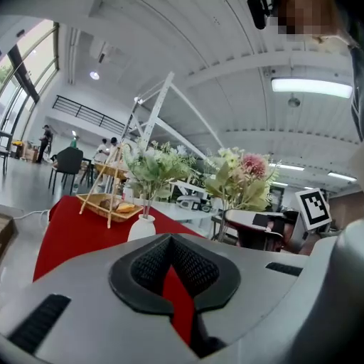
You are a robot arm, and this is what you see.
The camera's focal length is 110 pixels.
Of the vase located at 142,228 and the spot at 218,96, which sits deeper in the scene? Comparing the vase located at 142,228 with the spot at 218,96, the object at greater depth is the spot at 218,96.
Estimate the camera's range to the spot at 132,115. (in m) The camera sees the spot at 132,115 at a depth of 1.085m.
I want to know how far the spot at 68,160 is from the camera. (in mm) Seen from the camera, the spot at 68,160 lies at a depth of 1088mm.
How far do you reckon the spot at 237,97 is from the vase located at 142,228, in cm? The spot at 237,97 and the vase located at 142,228 sit about 252.4cm from each other.
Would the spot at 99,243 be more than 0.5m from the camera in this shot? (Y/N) N
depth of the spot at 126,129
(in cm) Seen from the camera, the spot at 126,129 lies at a depth of 108.6cm.
